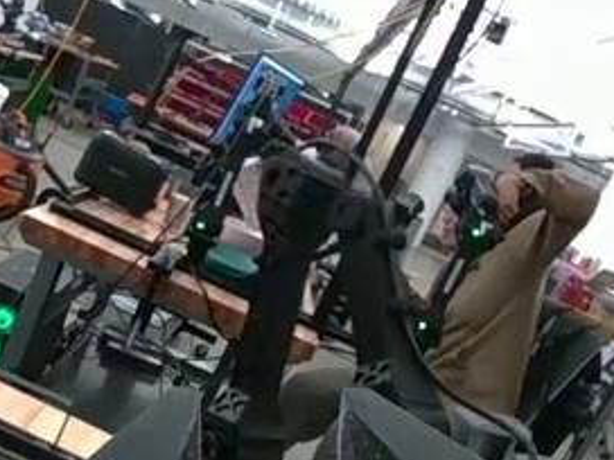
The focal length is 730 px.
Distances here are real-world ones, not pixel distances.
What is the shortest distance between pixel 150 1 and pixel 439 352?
4.194 m

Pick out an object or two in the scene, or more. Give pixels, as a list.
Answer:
- person [502, 301]

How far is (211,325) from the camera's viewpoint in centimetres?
174.8

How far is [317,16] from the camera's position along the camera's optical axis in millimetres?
5359

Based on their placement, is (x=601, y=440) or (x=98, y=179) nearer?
(x=98, y=179)

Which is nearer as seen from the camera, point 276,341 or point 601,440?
point 276,341

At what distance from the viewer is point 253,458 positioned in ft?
2.212

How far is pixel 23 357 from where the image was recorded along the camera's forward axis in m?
2.066

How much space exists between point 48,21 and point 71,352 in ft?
12.552

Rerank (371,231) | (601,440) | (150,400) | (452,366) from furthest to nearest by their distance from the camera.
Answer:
(601,440)
(150,400)
(452,366)
(371,231)

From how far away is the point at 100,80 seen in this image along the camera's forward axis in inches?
216.00

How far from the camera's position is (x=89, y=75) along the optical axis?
549.7 cm

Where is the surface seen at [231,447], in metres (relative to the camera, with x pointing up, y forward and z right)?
(-0.204, 0.667, -0.071)

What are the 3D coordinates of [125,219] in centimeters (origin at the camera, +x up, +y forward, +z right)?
(2.9, 200.7, -50.9)

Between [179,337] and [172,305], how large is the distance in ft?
3.570

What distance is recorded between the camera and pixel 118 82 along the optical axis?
217.06 inches

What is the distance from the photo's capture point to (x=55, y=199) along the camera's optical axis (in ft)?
6.338

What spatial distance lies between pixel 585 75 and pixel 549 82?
225 mm
